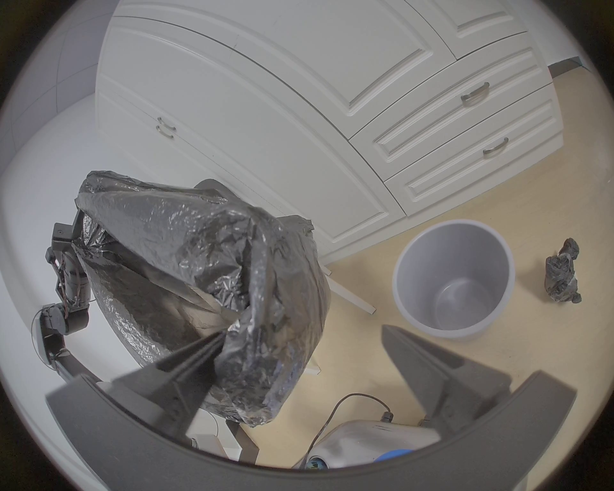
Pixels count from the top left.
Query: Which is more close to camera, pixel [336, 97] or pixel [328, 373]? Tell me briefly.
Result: Pixel [336, 97] is nearer.
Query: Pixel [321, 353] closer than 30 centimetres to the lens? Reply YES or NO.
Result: NO
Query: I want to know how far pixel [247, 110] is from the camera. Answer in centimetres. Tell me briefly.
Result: Maybe 40.6 centimetres.
